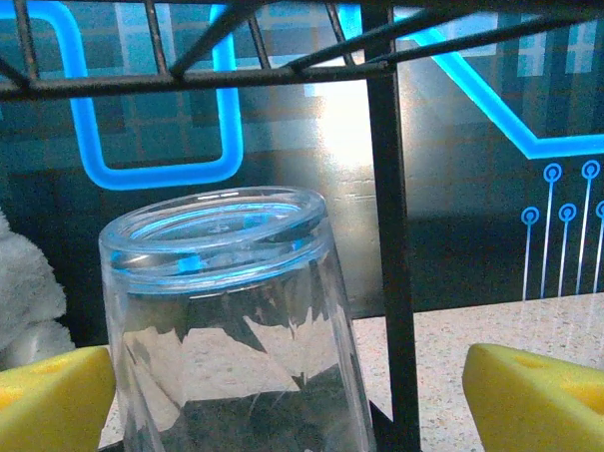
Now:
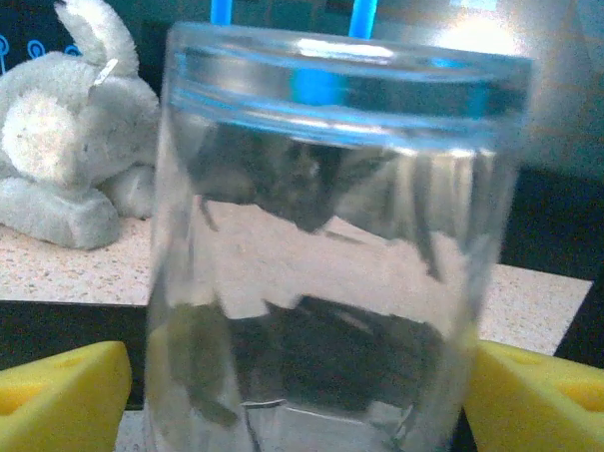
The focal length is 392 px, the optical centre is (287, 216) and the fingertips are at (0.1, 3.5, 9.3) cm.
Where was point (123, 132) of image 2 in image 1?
[2, 303]
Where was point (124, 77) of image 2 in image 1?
out of view
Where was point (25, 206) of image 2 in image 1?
out of view
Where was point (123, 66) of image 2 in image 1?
out of view
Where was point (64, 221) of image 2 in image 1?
out of view
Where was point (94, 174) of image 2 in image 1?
out of view
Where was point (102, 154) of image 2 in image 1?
out of view
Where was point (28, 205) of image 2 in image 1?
out of view
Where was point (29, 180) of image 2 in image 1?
out of view
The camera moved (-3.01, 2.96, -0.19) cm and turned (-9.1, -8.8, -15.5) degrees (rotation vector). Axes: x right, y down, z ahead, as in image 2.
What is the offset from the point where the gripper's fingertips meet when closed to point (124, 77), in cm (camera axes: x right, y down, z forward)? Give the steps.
Match in image 1: out of view, so can't triangulate
Depth ≈ 28.2 cm
Right of the camera = (x − centre x) × depth / focal length = (124 − 287) × 28.2 / 392 = -11.7 cm
Down from the camera = (y − centre y) × depth / focal length = (77 − 216) × 28.2 / 392 = -10.0 cm
Offset = (right, down, depth) − fingertips = (-11.7, -10.0, 28.2) − (0.1, 3.5, 9.3) = (-11.8, -13.5, 18.9) cm
Would the fingertips close on that exact spot? no
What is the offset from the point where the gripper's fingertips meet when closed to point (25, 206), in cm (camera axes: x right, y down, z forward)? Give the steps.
Match in image 1: out of view, so can't triangulate
Depth ≈ 27.2 cm
Right of the camera ≈ -18.4 cm
Down from the camera ≈ -0.7 cm
Offset = (right, down, depth) − fingertips = (-18.4, -0.7, 27.2) − (0.1, 3.5, 9.3) = (-18.5, -4.2, 17.9) cm
Would the fingertips close on that exact spot? no
